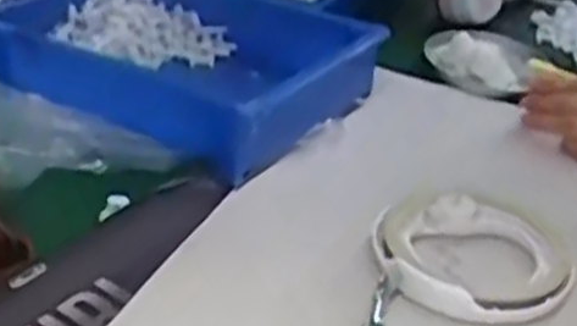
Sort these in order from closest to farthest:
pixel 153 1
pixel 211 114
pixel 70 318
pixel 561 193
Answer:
pixel 70 318 < pixel 211 114 < pixel 561 193 < pixel 153 1

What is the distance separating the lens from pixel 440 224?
64.9cm

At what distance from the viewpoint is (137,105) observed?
72.7cm

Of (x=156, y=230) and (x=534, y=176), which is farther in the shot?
(x=534, y=176)

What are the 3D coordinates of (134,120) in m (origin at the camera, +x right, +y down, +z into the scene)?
(-0.122, -0.034, 0.730)

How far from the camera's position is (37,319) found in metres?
0.540

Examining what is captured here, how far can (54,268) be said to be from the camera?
1.946 feet

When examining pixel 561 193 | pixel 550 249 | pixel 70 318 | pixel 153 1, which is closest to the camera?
pixel 70 318

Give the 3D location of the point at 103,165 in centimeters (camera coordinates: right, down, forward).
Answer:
(-14.2, 0.2, 70.5)

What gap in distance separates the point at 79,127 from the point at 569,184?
0.405 meters

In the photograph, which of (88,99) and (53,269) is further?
(88,99)

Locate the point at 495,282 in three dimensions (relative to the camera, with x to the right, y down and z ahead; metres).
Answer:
(0.132, 0.076, 0.587)

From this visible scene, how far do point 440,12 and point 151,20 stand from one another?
0.320m

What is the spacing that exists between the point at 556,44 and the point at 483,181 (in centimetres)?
22.7

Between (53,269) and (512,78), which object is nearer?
(53,269)

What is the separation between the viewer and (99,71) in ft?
2.422

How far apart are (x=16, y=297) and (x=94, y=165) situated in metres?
0.170

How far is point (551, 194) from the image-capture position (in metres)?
0.787

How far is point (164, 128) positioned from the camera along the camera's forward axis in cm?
71.6

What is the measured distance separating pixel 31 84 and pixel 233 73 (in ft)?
0.566

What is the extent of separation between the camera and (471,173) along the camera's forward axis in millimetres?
812

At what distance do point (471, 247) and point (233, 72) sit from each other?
0.283 meters

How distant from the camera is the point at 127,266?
1.967ft
